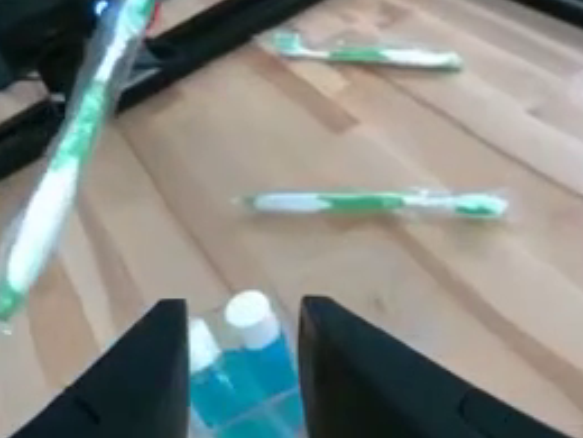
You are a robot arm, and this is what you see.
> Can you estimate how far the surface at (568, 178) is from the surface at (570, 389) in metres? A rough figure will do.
0.16 metres
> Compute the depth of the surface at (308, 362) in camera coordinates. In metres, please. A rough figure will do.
0.10 metres
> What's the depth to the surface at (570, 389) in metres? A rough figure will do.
0.39 metres
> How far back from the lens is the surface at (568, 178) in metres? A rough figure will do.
0.50 metres
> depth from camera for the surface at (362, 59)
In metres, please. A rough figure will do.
0.66 metres
